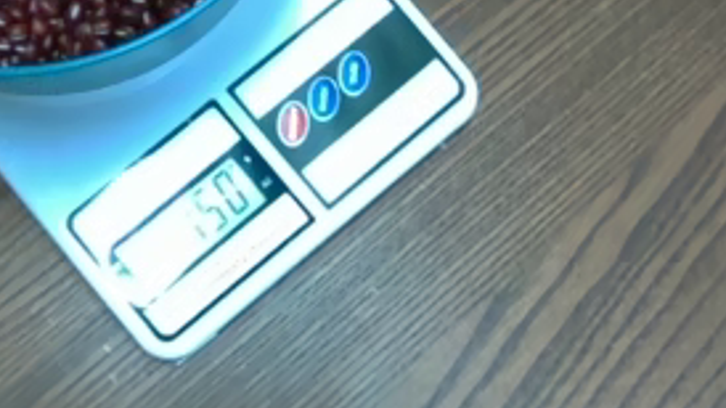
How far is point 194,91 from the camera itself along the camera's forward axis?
299mm

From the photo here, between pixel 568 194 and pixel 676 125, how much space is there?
50 millimetres

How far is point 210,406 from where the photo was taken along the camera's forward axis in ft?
0.967

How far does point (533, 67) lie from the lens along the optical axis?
13.42 inches

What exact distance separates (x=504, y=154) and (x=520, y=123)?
0.046 ft

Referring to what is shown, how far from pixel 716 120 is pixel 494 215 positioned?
93mm

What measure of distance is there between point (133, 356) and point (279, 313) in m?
0.054

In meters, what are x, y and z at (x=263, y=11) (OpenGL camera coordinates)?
(-0.036, 0.068, -0.308)

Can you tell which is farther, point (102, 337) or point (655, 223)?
point (655, 223)

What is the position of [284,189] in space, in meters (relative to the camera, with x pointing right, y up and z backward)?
(-0.028, 0.005, -0.301)

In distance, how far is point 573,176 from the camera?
0.333m

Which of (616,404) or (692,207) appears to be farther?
(692,207)

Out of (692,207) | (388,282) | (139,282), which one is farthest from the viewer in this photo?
(692,207)

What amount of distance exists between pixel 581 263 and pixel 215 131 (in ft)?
0.460

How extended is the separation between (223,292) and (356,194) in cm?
5.8

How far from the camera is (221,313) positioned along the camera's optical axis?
0.949ft

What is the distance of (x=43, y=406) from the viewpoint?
28.6 centimetres

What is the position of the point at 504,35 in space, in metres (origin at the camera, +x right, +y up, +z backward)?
(0.052, 0.064, -0.342)

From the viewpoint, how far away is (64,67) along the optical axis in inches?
8.42

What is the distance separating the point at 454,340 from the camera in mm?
313

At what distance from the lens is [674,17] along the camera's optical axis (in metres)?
0.353

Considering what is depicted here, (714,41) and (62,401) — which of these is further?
(714,41)

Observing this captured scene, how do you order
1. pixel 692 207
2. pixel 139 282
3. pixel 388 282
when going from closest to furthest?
pixel 139 282, pixel 388 282, pixel 692 207
